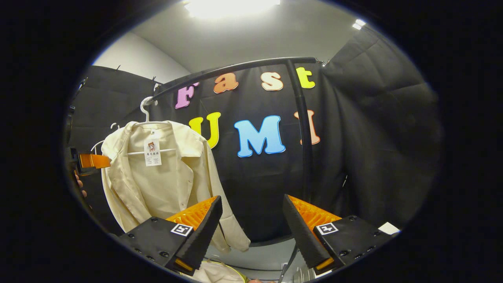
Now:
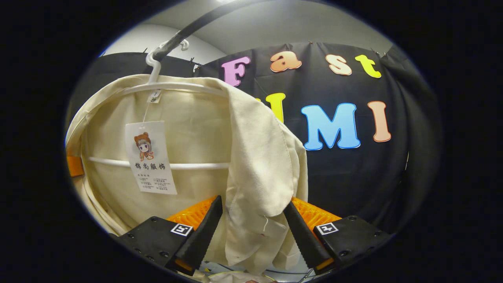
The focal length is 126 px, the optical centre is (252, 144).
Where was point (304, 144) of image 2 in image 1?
[237, 152]
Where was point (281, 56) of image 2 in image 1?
[223, 78]
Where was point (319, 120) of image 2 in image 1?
[248, 132]
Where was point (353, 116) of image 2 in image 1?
[277, 126]
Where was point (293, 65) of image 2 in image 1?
[231, 87]
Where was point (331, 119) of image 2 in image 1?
[258, 131]
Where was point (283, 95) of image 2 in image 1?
[219, 114]
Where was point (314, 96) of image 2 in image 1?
[246, 112]
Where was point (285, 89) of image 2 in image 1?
[222, 108]
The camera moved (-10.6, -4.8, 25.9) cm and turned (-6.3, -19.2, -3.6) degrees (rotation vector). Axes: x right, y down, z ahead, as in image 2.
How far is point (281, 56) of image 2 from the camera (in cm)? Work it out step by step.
In image 1: (223, 78)
Lens distortion: too large to triangulate
Depth by eye ≈ 74.8 cm
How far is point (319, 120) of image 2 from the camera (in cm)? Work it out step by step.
In image 1: (248, 132)
Lens distortion: too large to triangulate
Depth by eye ≈ 69.0 cm
